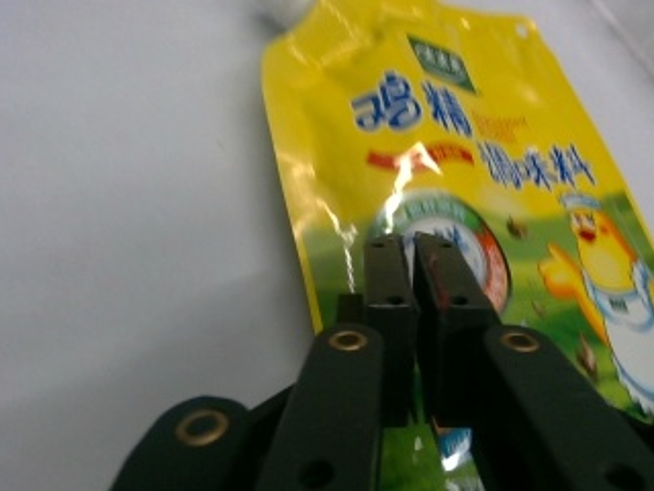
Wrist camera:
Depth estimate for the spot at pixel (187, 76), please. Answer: 0.15 meters
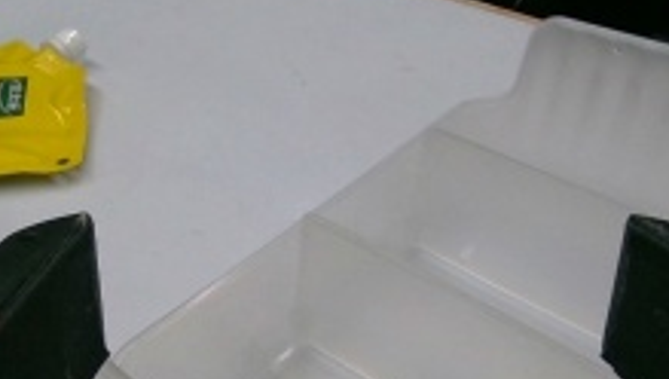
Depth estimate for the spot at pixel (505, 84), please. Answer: 0.43 meters
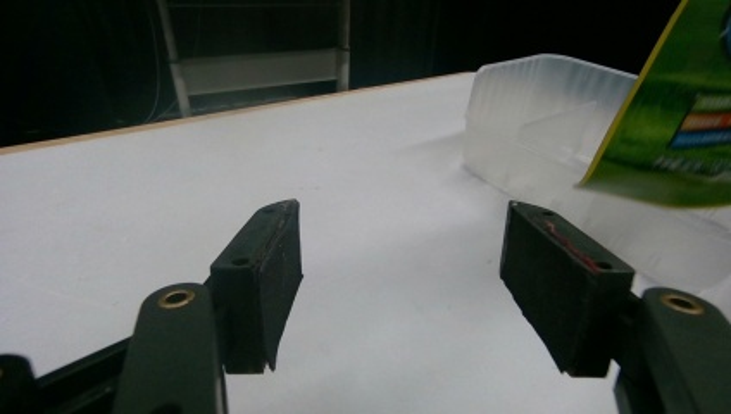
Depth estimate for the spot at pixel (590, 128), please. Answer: 0.38 meters
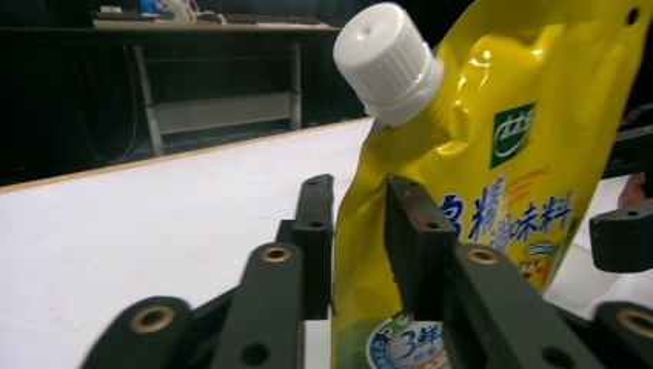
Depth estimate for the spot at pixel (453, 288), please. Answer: 0.07 meters
